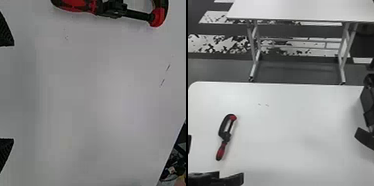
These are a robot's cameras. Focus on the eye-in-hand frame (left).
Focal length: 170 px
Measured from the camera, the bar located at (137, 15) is 280mm away.
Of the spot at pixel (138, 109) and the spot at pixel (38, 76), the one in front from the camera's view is the spot at pixel (38, 76).
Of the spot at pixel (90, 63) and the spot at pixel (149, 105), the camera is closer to the spot at pixel (90, 63).
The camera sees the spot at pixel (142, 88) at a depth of 403mm.
